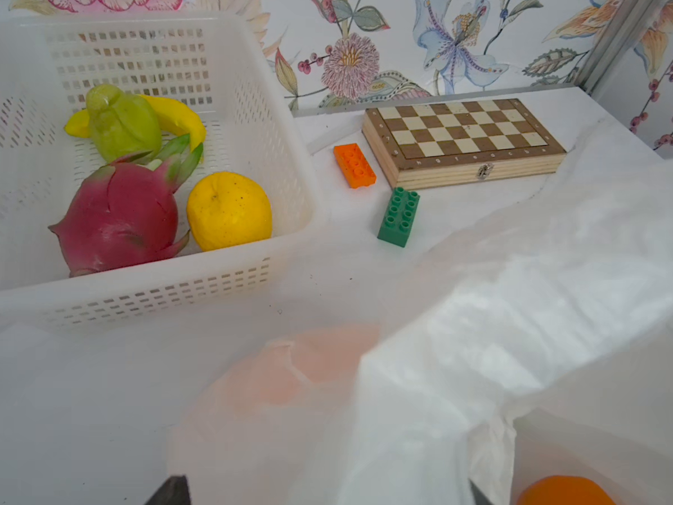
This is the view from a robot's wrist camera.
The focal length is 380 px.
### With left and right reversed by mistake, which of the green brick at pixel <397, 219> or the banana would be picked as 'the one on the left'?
The green brick

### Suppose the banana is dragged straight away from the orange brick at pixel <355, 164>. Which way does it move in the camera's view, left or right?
Left

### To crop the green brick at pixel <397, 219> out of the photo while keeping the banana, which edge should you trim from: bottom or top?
Bottom

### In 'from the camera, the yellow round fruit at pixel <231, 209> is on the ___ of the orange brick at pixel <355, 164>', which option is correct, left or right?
Left

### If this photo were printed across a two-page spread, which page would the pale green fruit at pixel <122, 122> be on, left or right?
Left

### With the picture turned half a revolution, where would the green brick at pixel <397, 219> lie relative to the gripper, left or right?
Left

